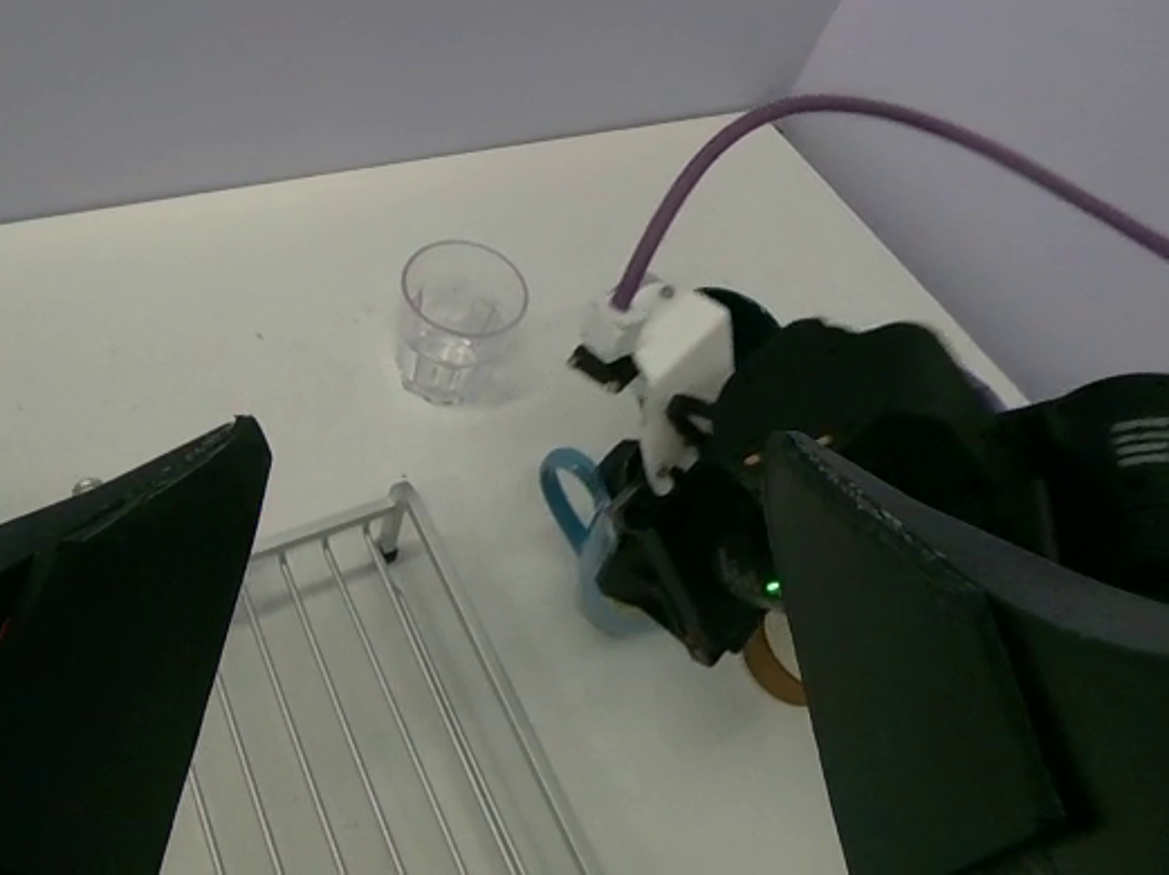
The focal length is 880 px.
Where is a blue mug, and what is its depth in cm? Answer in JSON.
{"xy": [591, 537], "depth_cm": 47.3}
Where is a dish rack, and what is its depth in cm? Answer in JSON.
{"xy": [366, 739], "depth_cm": 46.8}
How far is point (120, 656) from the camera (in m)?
0.10
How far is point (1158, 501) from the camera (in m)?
0.24
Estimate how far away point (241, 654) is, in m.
0.48
